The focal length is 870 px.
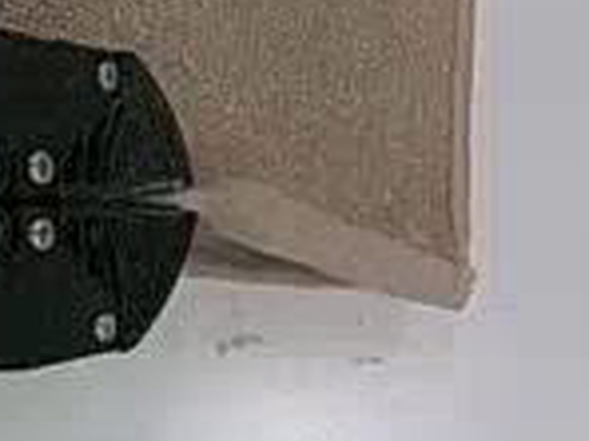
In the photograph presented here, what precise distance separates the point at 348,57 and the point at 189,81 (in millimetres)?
57

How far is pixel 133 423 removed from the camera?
0.803ft

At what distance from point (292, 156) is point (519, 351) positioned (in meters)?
0.13

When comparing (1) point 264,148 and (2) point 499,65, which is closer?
(1) point 264,148

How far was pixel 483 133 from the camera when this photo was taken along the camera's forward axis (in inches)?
12.74

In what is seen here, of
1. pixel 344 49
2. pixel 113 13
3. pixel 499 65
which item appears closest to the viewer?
pixel 113 13

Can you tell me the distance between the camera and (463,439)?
0.31 metres

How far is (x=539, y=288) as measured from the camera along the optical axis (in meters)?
0.34

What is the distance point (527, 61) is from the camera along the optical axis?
339mm

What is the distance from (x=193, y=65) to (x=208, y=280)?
0.06 metres

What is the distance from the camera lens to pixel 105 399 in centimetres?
24.1

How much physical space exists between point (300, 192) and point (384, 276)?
0.117 feet

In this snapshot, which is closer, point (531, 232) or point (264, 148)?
point (264, 148)

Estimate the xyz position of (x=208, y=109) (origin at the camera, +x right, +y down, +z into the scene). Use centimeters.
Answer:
(-2.2, -3.1, 24.7)

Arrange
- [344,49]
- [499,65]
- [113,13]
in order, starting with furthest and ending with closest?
1. [499,65]
2. [344,49]
3. [113,13]

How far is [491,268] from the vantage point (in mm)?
323

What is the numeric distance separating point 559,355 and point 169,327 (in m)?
0.17

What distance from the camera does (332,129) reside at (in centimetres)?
27.2

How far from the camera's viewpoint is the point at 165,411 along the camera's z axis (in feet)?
0.82

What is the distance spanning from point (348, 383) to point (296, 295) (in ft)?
0.12

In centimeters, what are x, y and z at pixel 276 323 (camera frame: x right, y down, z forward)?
(-0.4, 3.1, 27.0)

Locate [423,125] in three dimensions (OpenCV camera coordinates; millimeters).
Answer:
(45, -33, 294)
